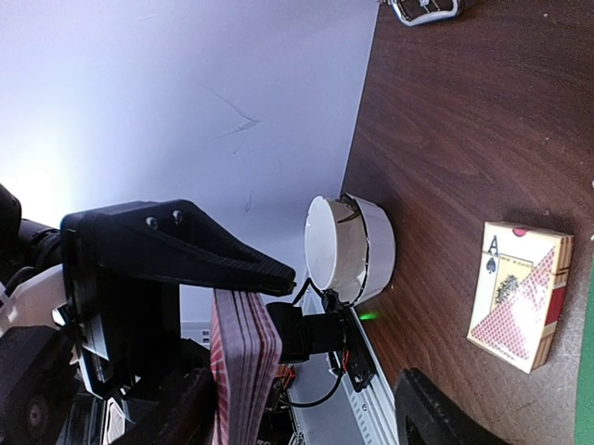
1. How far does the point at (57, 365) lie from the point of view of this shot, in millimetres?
76 millimetres
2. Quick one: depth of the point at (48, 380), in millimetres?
71 millimetres
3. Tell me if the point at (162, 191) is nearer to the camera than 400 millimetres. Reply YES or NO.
NO
